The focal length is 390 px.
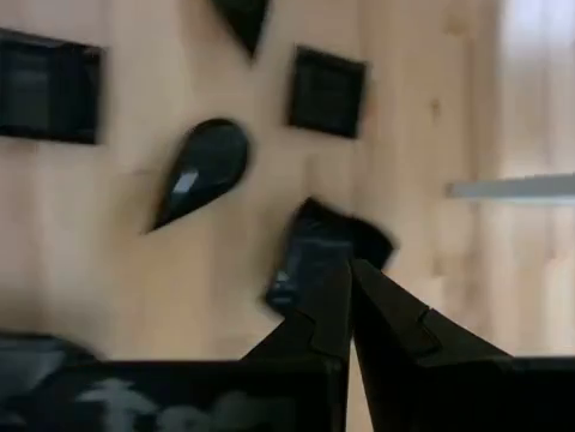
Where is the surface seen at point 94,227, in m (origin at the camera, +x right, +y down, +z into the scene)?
(-0.128, 0.007, 0.270)

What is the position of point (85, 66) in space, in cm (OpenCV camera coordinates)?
(-12.7, -9.4, 25.7)

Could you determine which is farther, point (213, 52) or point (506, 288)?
point (506, 288)

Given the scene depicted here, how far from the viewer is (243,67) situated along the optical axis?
0.966 feet

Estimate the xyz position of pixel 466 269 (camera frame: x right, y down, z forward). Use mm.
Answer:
(172, 51, 361)

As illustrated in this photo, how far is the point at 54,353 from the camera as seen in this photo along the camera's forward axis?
0.821 feet

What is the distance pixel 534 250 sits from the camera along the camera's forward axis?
38.6 cm

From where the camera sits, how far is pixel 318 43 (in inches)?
12.23

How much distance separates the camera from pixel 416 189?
342 millimetres

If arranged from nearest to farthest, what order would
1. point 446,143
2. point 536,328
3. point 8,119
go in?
point 8,119 → point 446,143 → point 536,328

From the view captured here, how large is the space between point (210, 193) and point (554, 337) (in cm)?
39.4

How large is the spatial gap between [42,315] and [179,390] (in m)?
0.275

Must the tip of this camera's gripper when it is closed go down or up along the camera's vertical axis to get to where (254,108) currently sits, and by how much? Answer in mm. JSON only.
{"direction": "up", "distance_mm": 99}

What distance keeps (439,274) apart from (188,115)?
0.254m

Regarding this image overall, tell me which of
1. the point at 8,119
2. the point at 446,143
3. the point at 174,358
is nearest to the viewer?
the point at 8,119

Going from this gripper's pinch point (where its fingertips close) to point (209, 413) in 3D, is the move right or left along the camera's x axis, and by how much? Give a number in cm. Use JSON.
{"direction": "left", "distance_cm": 2.8}

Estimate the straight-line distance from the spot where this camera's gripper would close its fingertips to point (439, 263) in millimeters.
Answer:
273

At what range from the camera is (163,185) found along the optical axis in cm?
28.1

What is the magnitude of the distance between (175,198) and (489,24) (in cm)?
33.4

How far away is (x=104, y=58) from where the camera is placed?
265 mm

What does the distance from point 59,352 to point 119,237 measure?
0.078 metres

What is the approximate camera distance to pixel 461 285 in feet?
1.181

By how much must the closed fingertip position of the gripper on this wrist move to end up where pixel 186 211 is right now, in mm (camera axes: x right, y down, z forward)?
(-88, -21, 161)

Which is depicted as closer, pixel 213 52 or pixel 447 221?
pixel 213 52

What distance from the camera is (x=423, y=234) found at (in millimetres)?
345

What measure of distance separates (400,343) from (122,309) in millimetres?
254

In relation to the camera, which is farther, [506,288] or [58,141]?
[506,288]
